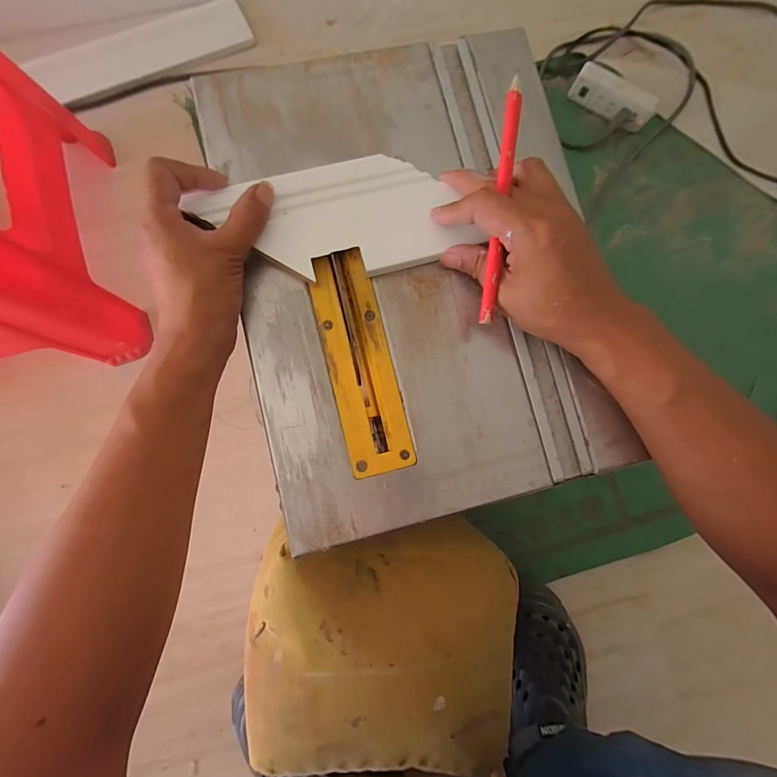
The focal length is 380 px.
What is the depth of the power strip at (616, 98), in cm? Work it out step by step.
Edge pixels: (576, 77), (651, 117)
Physical size across the view: about 13.9 cm
Apparent size = sqrt((651 - 576)^2 + (117 - 77)^2) = 85 px
Distance = focal length * physical size / apparent size = 380 * 13.9 / 85 = 62.1 cm
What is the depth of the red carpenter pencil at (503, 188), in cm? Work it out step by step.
Edge pixels: (517, 74), (485, 323)
Physical size across the view: about 17.8 cm
Apparent size = sqrt((517 - 485)^2 + (323 - 74)^2) = 251 px
Distance = focal length * physical size / apparent size = 380 * 17.8 / 251 = 26.9 cm
